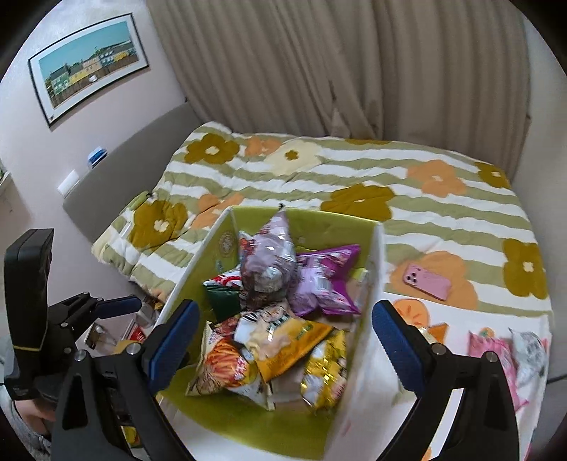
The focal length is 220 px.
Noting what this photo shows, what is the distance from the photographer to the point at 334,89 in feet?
2.885

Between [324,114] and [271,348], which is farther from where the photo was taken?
[324,114]

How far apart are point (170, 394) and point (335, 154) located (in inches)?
39.53

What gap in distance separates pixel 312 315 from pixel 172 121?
1.291 m

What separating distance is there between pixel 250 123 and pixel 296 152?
1.793 ft

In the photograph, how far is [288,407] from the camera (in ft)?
0.750

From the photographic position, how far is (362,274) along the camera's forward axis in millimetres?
324

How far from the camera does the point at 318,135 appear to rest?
45.42 inches

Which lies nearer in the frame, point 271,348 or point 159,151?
point 271,348

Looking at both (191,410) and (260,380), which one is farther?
(260,380)

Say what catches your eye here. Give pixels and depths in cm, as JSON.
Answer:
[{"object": "upright pale lilac bag", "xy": [269, 258], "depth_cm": 23.4}, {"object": "gold bag", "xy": [326, 372], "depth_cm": 20.2}, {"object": "purple bag", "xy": [326, 279], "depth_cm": 27.4}, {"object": "pink phone", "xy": [427, 279], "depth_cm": 48.1}, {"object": "orange-striped bag", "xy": [226, 365], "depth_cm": 22.1}, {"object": "yellow bag", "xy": [287, 340], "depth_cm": 22.3}]

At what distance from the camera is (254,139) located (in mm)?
1112

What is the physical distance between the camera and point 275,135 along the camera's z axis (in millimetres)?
1172

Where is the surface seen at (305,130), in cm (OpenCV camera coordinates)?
(12.5, -67.2, 119.2)

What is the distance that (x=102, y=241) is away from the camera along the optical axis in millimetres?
664

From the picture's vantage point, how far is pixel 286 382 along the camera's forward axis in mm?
232

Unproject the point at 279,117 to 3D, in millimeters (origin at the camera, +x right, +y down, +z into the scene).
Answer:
(-32, -763, 1183)

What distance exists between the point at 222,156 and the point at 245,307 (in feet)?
2.959
